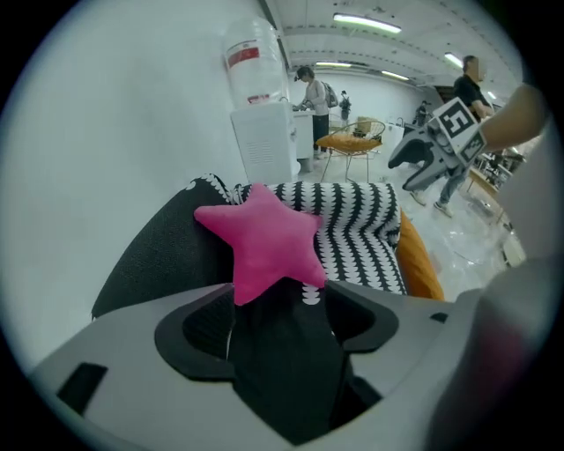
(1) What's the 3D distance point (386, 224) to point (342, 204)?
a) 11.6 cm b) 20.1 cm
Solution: b
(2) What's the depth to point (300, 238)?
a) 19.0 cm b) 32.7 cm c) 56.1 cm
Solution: b
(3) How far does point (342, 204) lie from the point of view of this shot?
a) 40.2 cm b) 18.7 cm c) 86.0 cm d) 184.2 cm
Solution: a
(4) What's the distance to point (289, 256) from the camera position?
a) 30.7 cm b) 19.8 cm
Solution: a
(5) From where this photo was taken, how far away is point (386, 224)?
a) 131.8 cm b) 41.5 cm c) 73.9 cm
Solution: b
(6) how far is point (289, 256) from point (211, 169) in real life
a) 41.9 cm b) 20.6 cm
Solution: a
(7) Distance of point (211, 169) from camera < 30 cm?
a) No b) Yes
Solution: a
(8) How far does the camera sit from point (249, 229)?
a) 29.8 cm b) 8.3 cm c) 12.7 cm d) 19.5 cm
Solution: a
